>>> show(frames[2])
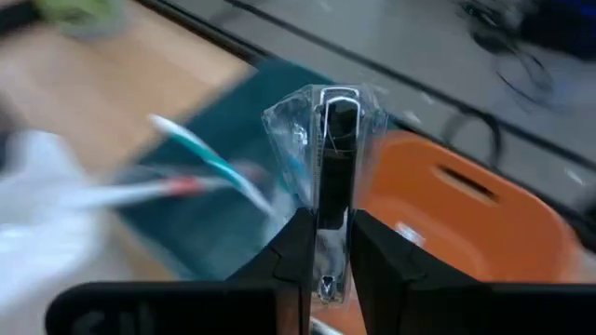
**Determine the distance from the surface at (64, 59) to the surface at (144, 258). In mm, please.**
Just about 377 millimetres.

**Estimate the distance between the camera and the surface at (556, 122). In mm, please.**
Approximately 1469 millimetres.

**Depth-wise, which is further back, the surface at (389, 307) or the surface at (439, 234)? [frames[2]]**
Looks like the surface at (439, 234).

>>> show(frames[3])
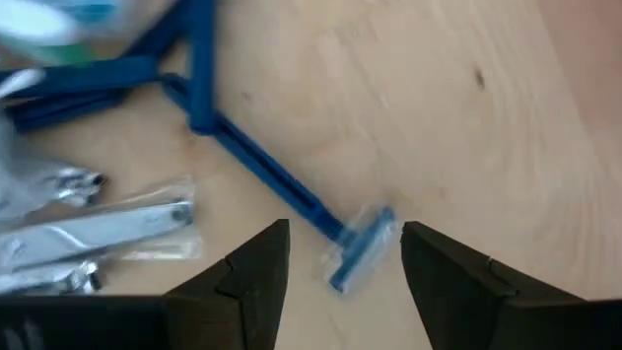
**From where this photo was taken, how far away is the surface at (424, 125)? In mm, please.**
144 millimetres, roughly.

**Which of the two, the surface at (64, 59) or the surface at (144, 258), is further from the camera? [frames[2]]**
The farther one is the surface at (64, 59).

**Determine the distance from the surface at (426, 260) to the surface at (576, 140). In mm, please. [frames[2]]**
Somewhere around 1863 millimetres.

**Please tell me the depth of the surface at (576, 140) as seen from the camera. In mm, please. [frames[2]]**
Looks like 1408 millimetres.

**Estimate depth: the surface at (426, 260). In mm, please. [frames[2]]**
The surface at (426, 260) sits about 67 millimetres away.

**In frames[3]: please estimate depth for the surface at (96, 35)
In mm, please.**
About 126 millimetres from the camera.

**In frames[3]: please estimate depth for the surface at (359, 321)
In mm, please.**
The surface at (359, 321) sits about 152 millimetres away.

